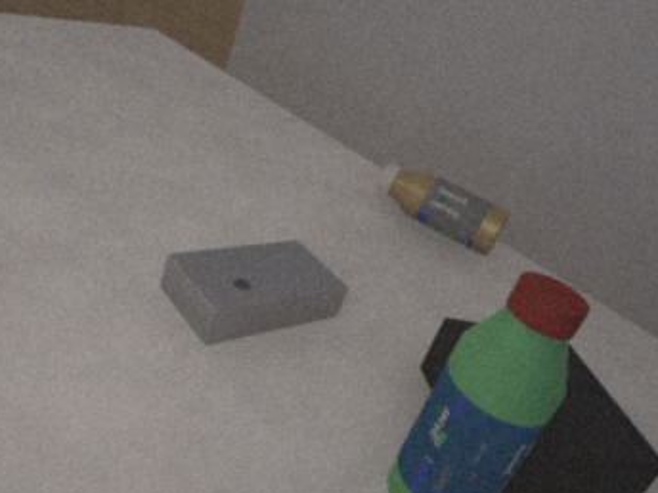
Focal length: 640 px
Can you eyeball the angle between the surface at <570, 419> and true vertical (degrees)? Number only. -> 90
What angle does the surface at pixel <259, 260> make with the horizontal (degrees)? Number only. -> 0
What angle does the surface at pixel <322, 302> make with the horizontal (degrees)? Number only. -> 89
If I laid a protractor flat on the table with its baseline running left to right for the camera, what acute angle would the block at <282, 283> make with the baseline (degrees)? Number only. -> 40
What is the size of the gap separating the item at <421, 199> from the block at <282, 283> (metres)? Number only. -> 0.184
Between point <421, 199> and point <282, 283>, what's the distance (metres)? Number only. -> 0.244
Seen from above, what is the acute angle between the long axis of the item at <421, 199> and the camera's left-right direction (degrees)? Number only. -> 29
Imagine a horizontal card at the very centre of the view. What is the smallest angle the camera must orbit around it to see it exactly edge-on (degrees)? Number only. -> 27
